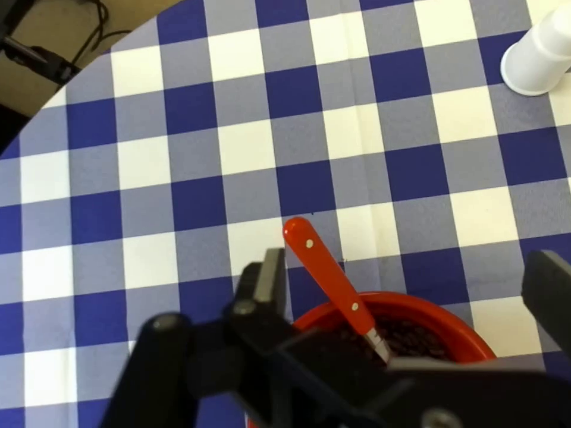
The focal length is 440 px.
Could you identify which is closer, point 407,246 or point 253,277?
point 253,277

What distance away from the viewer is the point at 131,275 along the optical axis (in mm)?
359

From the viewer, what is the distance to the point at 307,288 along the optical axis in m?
0.334

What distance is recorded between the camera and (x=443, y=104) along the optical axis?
0.335 m

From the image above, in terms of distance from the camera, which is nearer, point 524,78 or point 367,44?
point 524,78

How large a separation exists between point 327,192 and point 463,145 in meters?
0.112

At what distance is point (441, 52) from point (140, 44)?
252 millimetres

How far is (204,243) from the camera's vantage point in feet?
1.156

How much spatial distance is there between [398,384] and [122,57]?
0.382 metres

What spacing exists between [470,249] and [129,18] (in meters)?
1.164

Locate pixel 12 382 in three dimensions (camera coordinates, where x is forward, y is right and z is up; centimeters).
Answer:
(36.4, -21.5, -13.4)

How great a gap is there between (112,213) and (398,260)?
0.233m

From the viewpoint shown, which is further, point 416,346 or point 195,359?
point 416,346

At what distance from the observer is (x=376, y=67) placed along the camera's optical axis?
0.348 meters

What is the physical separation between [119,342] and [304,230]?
20.0 centimetres

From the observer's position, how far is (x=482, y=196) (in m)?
0.321

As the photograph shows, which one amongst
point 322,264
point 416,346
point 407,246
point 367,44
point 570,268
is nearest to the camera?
point 570,268

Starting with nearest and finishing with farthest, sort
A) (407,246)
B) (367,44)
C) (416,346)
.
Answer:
(416,346) → (407,246) → (367,44)

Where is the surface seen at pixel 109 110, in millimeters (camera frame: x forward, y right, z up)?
(381, -148, 88)

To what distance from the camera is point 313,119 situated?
35.1 centimetres

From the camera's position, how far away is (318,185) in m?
0.343

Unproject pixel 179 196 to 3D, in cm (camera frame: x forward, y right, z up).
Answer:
(36.1, -8.5, 1.4)

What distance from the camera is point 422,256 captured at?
0.323m
